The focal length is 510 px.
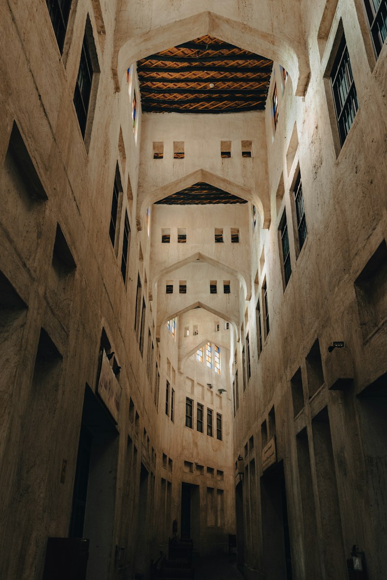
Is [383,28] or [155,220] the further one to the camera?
[155,220]

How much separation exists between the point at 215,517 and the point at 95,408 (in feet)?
76.6

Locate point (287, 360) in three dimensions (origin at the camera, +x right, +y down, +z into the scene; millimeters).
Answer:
(1976, 1470, 10695)

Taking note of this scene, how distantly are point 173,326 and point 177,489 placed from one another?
819 cm

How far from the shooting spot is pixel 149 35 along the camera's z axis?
10404 mm

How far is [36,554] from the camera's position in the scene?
5155 mm

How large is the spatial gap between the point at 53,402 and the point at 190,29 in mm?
8609

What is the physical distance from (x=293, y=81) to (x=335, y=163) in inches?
141

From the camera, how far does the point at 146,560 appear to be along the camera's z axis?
1610 centimetres

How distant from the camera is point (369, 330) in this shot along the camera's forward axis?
6.21 m

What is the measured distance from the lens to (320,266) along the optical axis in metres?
8.15

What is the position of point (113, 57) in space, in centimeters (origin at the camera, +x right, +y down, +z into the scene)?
(-152, -444, 977)

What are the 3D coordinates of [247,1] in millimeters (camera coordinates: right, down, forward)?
(1160, -6158, 10874)

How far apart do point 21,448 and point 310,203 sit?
6.22 meters

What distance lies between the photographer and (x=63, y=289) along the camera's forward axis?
6.62 meters

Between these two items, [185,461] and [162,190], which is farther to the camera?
[185,461]

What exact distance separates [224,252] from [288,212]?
760 centimetres

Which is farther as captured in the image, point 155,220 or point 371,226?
point 155,220

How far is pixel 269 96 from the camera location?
47.9ft

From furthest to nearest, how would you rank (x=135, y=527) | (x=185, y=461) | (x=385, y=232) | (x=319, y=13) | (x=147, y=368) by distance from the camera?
(x=185, y=461), (x=147, y=368), (x=135, y=527), (x=319, y=13), (x=385, y=232)

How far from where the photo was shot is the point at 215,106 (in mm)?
15670

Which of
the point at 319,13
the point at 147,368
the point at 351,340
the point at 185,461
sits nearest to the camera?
the point at 351,340

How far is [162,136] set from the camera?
15.5m
